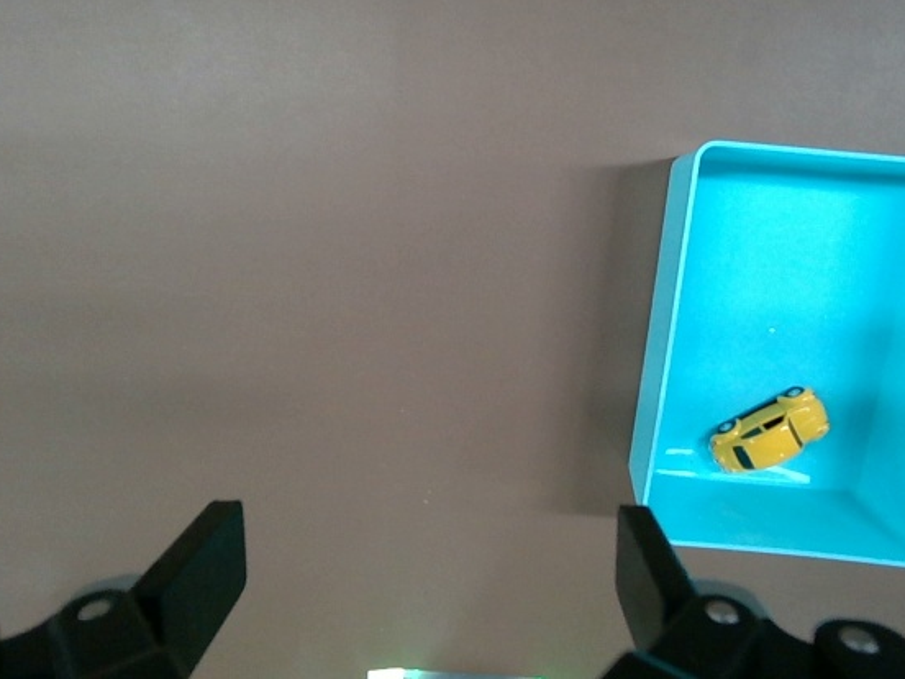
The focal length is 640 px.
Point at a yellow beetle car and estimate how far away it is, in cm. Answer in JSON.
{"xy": [773, 432], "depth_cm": 55.9}
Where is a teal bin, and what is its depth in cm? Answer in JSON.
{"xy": [838, 273], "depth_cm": 56.4}
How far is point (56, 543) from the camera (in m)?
0.645
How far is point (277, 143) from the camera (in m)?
0.555
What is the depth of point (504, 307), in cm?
57.9
